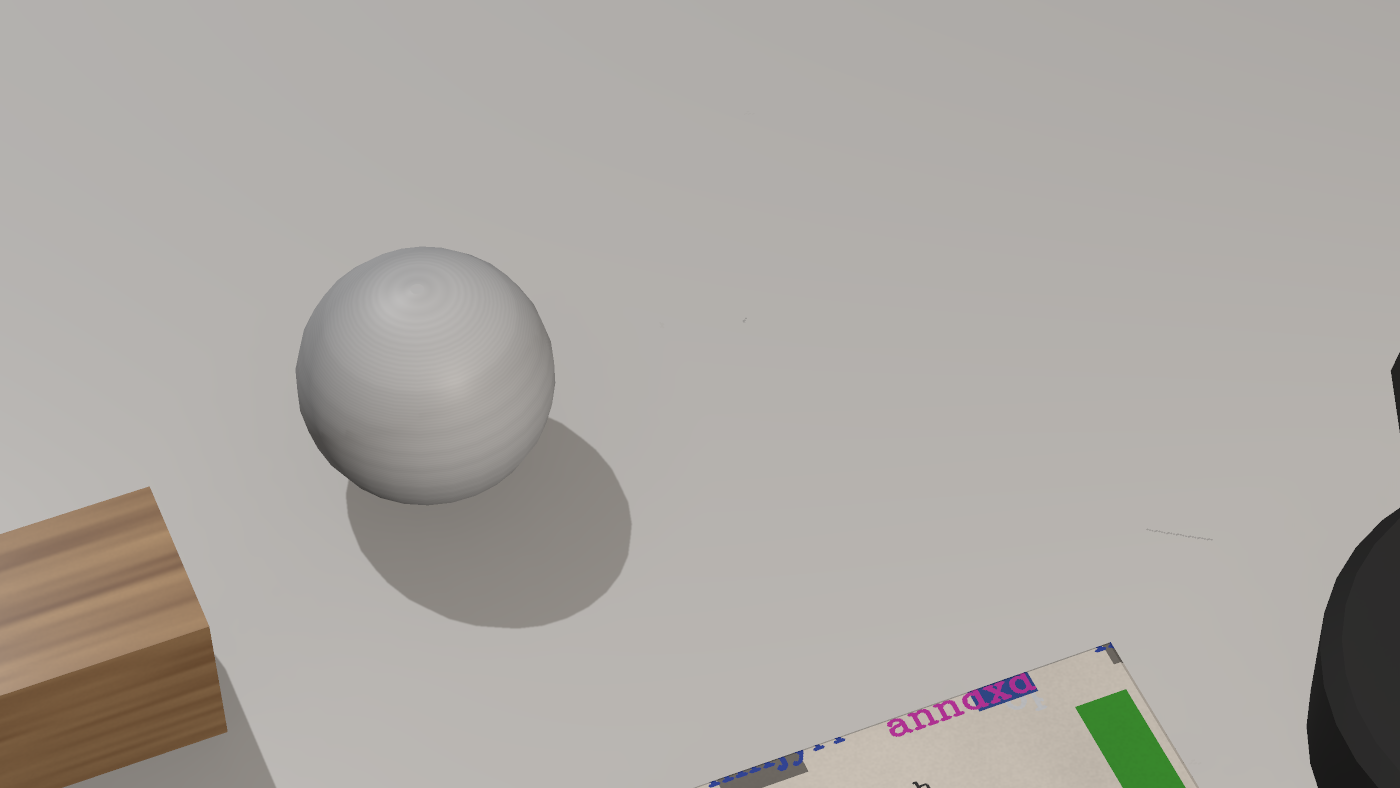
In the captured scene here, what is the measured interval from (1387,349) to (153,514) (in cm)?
28.5

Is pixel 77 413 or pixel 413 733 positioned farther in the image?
pixel 77 413

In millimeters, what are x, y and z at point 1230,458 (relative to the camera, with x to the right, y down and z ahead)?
(119, 14, 892)

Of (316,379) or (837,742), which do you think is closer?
(837,742)

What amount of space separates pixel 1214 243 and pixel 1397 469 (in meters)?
0.078

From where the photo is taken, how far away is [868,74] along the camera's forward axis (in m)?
0.973

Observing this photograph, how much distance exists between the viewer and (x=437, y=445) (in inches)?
33.46

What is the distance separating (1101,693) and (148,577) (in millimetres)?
198

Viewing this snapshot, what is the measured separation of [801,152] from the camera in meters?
0.956

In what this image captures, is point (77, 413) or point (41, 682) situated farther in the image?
point (77, 413)

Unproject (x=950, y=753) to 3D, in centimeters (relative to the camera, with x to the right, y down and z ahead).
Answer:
(5.0, 7.2, 79.4)

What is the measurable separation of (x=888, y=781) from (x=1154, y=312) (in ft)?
0.577

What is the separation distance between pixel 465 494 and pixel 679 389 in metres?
0.066

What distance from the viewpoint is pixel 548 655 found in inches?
33.81

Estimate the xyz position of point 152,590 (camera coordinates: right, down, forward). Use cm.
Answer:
(-11.3, 4.1, 82.5)

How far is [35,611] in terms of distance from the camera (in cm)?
82.1

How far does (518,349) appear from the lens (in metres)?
0.855

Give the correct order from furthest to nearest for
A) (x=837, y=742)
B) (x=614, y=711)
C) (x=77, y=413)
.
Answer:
(x=77, y=413) → (x=614, y=711) → (x=837, y=742)

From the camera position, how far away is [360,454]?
2.803 ft

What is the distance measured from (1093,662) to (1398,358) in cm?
12.7

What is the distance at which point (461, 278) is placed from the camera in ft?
2.810

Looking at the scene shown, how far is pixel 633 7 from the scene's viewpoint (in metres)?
0.989

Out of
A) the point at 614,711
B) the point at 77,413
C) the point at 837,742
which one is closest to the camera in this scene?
the point at 837,742
